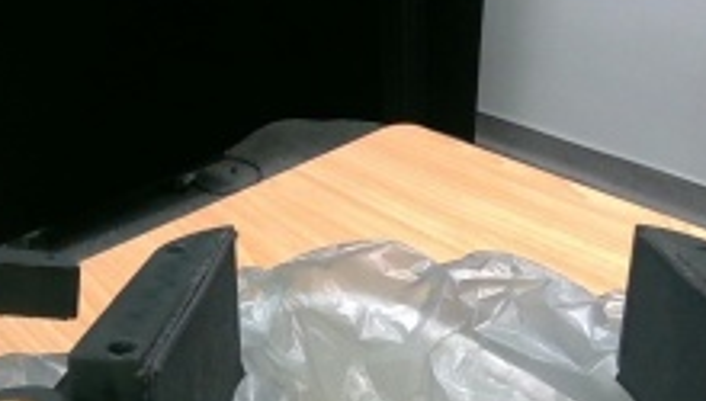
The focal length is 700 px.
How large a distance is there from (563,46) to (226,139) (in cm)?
82.4

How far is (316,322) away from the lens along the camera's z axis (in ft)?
0.59

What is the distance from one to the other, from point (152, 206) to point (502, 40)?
956mm

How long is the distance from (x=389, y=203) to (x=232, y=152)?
1.40m

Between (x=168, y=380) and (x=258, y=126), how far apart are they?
1.71m

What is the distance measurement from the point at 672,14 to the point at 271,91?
0.91 metres

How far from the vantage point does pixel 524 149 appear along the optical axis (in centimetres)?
179.6

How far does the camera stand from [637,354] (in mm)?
102

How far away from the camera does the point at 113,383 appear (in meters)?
0.07

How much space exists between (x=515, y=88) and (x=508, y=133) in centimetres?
12.1

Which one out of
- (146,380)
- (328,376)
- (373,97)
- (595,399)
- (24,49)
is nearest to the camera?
(146,380)

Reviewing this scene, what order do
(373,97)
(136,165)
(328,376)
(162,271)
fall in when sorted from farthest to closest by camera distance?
(373,97) → (136,165) → (328,376) → (162,271)

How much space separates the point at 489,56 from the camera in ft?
5.84

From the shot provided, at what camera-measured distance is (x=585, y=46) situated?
157.2 centimetres

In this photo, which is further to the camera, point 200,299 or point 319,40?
point 319,40

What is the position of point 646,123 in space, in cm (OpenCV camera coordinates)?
(65.5, -17.1, 153.8)

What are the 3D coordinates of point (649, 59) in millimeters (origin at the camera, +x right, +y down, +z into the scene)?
(631, -299, 1471)

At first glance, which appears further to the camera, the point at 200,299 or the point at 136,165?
the point at 136,165

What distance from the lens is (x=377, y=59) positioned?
1.70 metres

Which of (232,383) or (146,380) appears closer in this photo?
(146,380)

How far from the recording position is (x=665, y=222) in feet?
1.59

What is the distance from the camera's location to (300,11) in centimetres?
167.3

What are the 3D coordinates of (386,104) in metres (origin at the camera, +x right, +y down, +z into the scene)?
(0.085, -0.236, 1.735)
